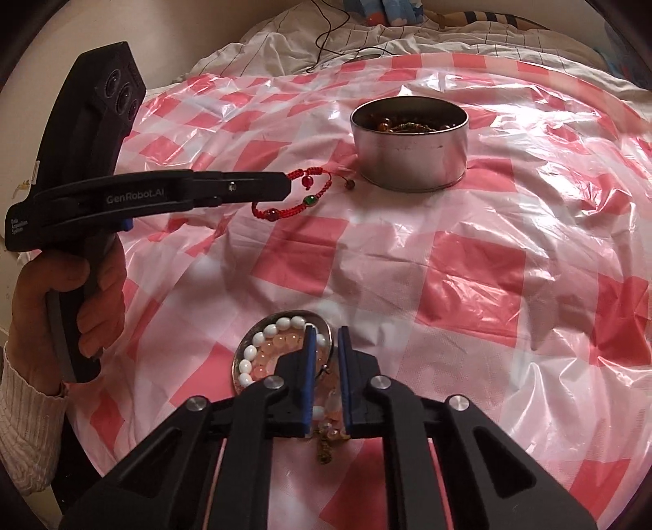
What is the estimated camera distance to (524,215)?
11.8cm

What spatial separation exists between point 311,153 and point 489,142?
17.2 centimetres

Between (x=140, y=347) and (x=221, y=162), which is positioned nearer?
(x=140, y=347)

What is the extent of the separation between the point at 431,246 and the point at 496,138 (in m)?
0.155

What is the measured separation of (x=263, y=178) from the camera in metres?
0.135

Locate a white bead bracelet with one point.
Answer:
[258, 338]

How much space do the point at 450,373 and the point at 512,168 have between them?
164 millimetres

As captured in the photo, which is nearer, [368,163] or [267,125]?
[368,163]

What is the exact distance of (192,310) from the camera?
0.165 meters

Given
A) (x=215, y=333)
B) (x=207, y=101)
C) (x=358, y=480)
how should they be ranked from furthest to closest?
(x=207, y=101) > (x=215, y=333) > (x=358, y=480)

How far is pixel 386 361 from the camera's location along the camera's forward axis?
11.2 centimetres

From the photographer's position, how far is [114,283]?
0.368 feet

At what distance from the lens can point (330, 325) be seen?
0.131 metres

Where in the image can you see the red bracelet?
[297,195]

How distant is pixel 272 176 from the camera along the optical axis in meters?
0.139

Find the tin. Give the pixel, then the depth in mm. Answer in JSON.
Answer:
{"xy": [409, 157], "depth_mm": 152}

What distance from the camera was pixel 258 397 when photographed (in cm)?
6.9

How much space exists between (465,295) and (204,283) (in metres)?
0.178

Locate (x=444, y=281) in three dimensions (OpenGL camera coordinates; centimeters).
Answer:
(5.9, -0.4, -11.8)

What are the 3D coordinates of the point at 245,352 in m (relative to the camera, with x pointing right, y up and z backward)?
(-0.048, -0.046, -0.136)
